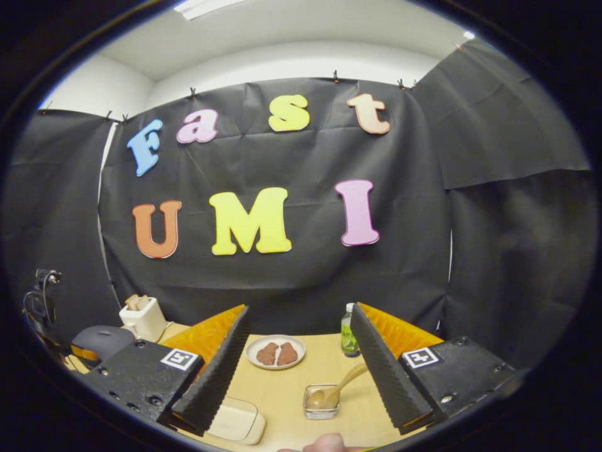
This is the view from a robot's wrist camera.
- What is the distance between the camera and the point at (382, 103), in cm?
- 85.8cm
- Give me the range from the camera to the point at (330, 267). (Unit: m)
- 0.821m
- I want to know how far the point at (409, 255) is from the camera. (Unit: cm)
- 80.2cm
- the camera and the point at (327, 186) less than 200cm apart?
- Yes
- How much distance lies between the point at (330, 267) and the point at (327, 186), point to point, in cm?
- 39.3cm
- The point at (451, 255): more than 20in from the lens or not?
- Yes
